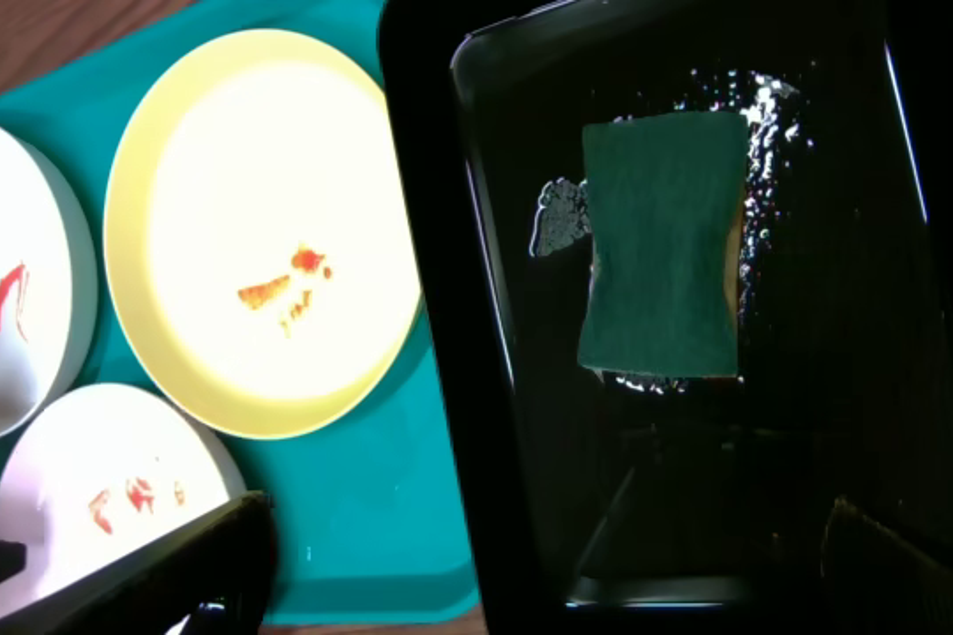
If the hand sits mid-frame, which side of it, right or left, has more room to spare because of the black tray at (x=943, y=353)?
Answer: Left.
In a left-to-right mirrored copy of this picture, which half holds the green sponge: right or left?
Answer: Left.
To centre the black tray at (x=943, y=353) in the shot, which way should the camera pan, left or right?
Answer: Right.
